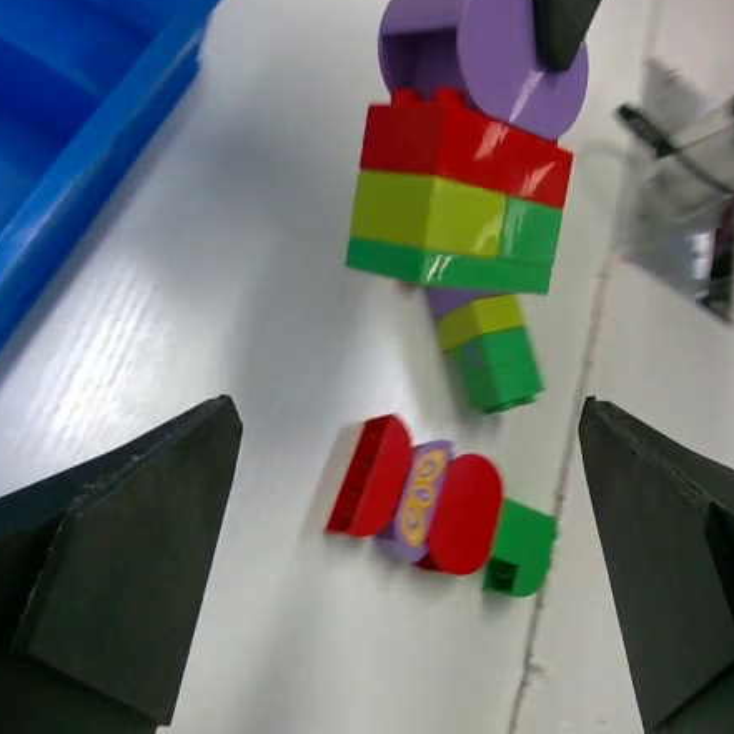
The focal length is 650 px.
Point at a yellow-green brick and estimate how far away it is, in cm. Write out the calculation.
Pixel: (420, 210)
Endpoints: (354, 200), (504, 224)
Size in the image = sqrt((504 - 354)^2 + (224 - 200)^2) = 152 px
Physical size: about 4.4 cm
Distance = focal length * physical size / size in the image = 650 * 4.4 / 152 = 18.8 cm
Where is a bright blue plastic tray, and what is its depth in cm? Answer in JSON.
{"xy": [2, 172], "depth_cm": 29.8}
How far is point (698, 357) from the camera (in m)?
0.493
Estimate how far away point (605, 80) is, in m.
0.529
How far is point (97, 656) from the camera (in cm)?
9.0
